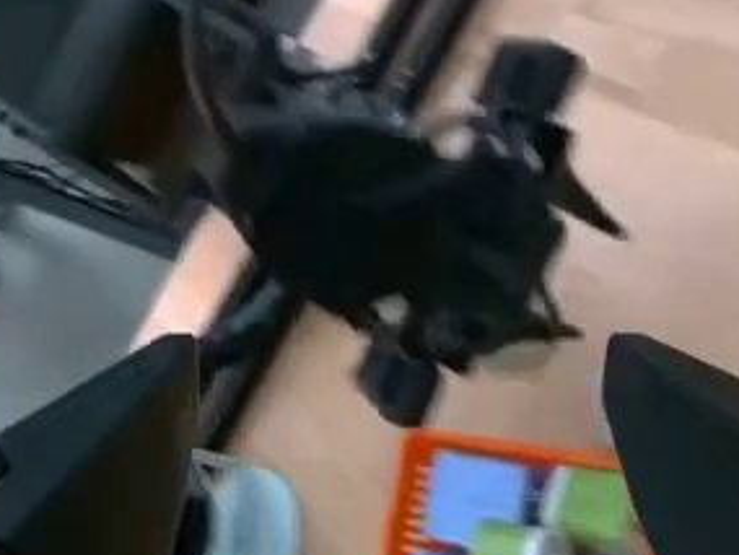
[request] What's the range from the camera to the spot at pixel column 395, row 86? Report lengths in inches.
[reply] 24.7
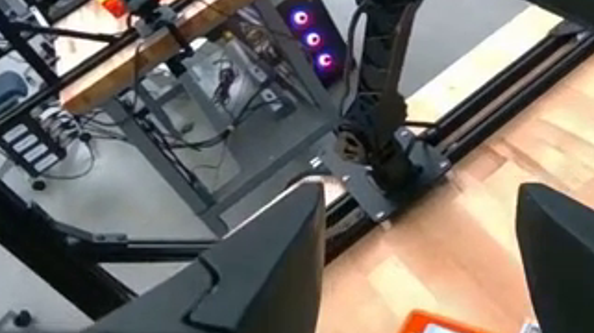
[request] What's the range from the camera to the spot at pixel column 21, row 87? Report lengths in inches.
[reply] 91.9
